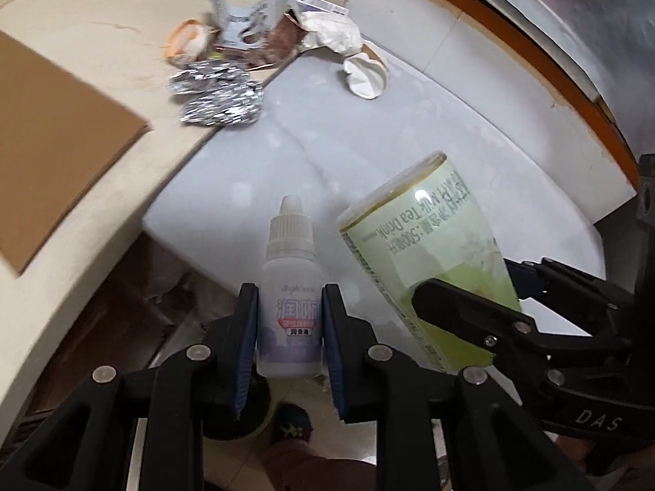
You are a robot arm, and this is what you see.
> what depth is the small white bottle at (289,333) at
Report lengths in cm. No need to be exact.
I'd say 11 centimeters.
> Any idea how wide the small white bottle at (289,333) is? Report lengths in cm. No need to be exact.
Best guess: 2 centimeters.
